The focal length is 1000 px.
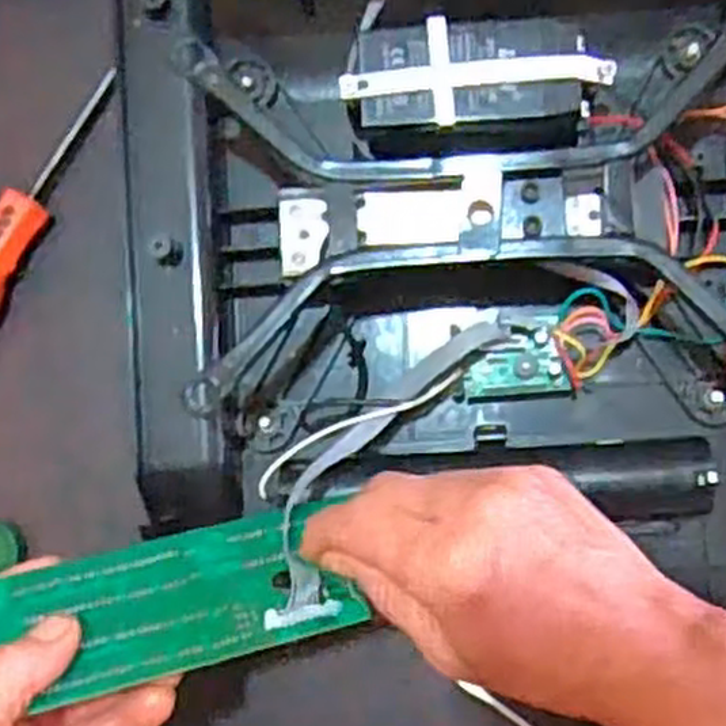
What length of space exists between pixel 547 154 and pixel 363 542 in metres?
0.189

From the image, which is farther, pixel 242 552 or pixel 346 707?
pixel 346 707

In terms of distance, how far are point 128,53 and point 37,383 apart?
17.4 cm

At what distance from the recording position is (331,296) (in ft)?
1.635

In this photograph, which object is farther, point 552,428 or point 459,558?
point 552,428

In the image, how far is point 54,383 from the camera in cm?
53.5

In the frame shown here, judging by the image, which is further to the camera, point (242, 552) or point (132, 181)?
point (132, 181)

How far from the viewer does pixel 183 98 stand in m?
0.499

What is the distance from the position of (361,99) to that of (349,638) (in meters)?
0.266

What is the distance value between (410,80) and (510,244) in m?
0.090

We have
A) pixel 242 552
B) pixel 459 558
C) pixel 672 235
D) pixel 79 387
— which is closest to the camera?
pixel 459 558

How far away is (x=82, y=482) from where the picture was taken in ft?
1.738

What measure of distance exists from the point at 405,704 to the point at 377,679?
19 mm

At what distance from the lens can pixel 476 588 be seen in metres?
0.333

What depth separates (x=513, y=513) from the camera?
34.5cm

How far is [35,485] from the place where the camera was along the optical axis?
1.743 ft

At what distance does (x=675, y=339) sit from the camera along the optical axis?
1.589 feet

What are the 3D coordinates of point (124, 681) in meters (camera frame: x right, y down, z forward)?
(-0.088, 0.118, 0.373)

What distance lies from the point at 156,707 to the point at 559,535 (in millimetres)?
166

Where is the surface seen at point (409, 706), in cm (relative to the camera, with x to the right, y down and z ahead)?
(2.4, 17.5, 50.3)

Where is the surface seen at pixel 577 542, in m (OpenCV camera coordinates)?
(0.076, 0.064, 0.350)

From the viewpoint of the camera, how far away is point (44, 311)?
540 millimetres

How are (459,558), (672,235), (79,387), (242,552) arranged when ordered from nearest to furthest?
(459,558) → (242,552) → (672,235) → (79,387)
